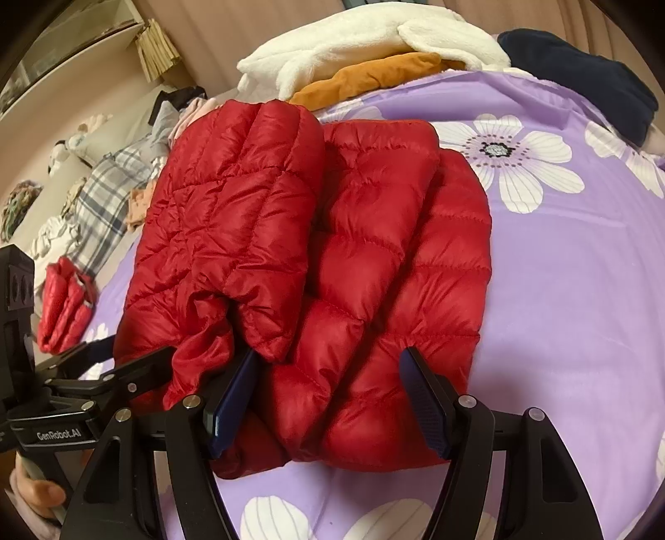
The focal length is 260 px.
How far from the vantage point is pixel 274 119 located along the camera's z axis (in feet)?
0.38

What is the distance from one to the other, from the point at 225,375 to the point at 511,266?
0.19m

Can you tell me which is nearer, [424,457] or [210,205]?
[424,457]

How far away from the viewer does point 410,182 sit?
12.2 cm

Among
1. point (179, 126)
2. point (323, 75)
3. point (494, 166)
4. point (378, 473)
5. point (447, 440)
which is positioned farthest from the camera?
point (179, 126)

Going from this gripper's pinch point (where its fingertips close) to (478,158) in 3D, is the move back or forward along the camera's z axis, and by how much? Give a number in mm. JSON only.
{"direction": "forward", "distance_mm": 100}

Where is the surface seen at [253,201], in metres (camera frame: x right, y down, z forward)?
(-0.035, -0.038, 0.106)

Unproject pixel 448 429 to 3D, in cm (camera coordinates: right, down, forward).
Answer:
(3.4, 4.2, 6.3)

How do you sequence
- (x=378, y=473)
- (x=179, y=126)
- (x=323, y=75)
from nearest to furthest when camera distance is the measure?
1. (x=378, y=473)
2. (x=323, y=75)
3. (x=179, y=126)

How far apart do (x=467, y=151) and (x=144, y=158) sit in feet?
3.15

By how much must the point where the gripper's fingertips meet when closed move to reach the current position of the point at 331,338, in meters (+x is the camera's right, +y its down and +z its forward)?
(-0.002, -0.017, -0.031)

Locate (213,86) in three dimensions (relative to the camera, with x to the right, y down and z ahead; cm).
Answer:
(-64.4, -108.2, 96.1)

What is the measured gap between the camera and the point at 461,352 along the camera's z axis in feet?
0.34

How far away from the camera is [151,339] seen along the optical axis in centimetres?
12.1

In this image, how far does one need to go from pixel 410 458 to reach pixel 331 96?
458mm

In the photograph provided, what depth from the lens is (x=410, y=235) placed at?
0.376 feet

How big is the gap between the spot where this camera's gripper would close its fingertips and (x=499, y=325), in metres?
0.10

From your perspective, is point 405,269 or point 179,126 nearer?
point 405,269

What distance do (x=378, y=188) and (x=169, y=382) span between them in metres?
0.15

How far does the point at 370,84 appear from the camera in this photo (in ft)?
1.02

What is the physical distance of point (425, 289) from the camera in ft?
0.37

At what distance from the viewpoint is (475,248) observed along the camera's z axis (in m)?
0.12

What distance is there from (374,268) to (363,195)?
45mm

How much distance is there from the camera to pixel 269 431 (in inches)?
3.59

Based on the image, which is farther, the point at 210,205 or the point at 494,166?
the point at 494,166

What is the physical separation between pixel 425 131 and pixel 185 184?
155 millimetres

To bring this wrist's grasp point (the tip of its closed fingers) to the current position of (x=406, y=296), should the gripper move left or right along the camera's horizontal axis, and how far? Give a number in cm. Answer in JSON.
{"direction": "right", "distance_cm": 3.2}
